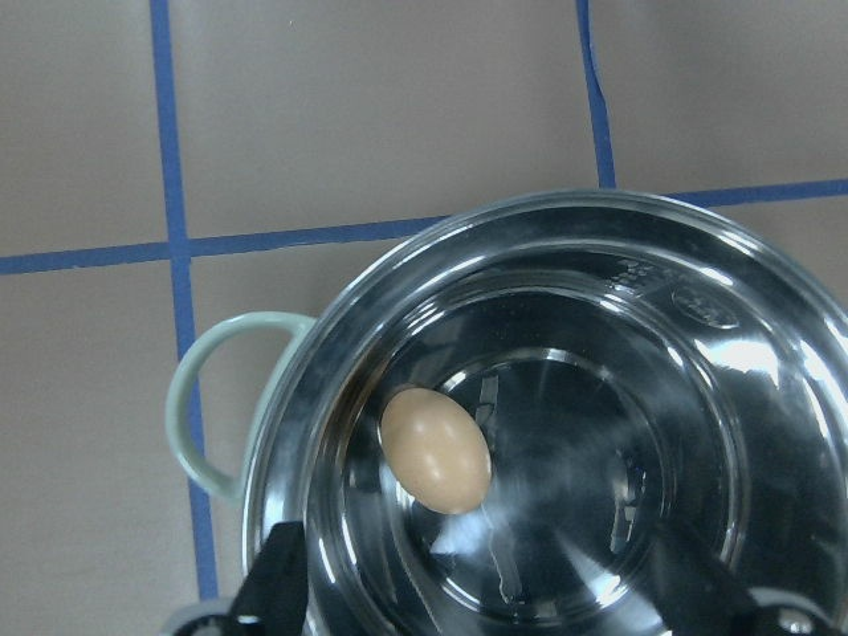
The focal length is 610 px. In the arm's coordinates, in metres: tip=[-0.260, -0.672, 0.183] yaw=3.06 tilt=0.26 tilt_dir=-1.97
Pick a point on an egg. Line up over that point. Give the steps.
Egg: pixel (433, 443)
Where the gripper would land: (437, 482)
Gap right in the picture ≈ -0.001 m
Gap up in the picture ≈ 0.018 m
Picture right, in the arm's axes = (cos(yaw), sin(yaw)) = (cos(3.06), sin(3.06)) = (-0.997, 0.082)
Picture up, in the arm's axes = (-sin(yaw), cos(yaw)) = (-0.082, -0.997)
Move = gap right · picture right + gap up · picture up = -0.001 · (-0.997, 0.082) + 0.018 · (-0.082, -0.997) = (0.000, -0.018) m
New position = tip + move = (-0.260, -0.672) + (0.000, -0.018) = (-0.260, -0.690) m
Distance to move = √(0.000² + (-0.018)²) = 0.018 m
Lined up before the move (within 0.02 m)? 0.018 < 0.02, so yes
